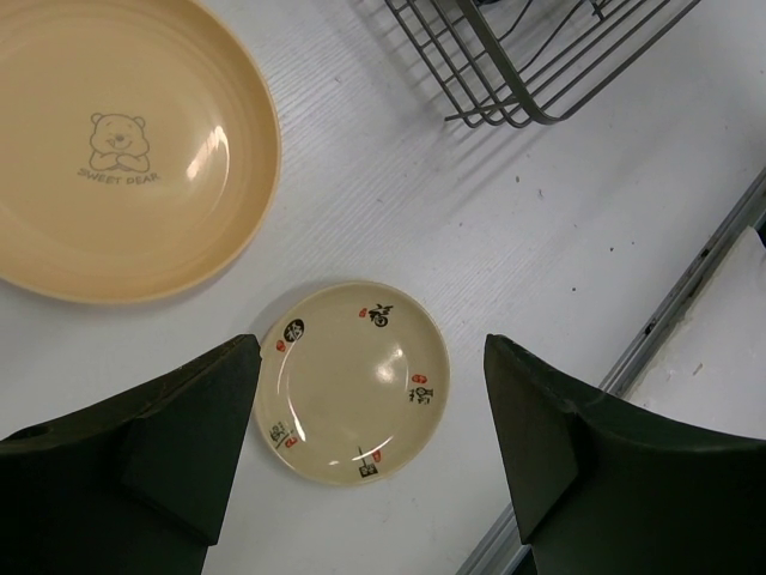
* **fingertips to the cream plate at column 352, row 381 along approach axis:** 9 cm
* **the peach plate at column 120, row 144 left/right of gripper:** left
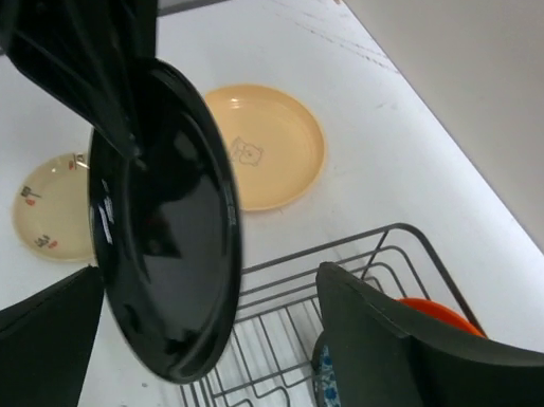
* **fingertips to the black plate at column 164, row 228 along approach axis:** 6 cm
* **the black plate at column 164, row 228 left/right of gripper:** left
